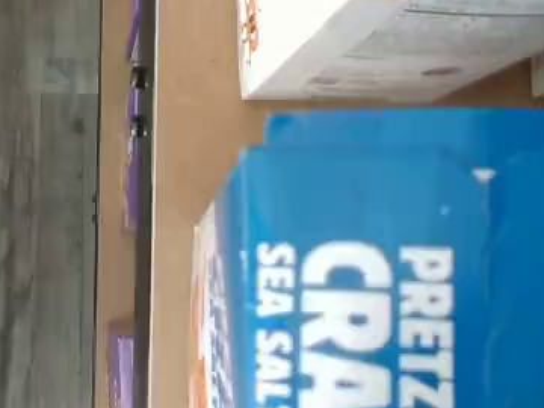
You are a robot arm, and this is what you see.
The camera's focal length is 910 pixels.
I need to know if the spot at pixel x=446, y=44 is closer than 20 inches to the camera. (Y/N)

Y.

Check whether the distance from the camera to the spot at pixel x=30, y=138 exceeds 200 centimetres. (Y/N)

N.

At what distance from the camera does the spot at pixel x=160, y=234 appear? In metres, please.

The spot at pixel x=160, y=234 sits about 0.315 metres away.

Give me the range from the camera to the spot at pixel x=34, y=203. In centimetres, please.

I'd say 100.6 centimetres.

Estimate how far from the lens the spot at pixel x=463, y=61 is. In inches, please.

10.4 inches or so.

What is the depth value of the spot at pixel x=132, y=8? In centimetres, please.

That's 94.1 centimetres.

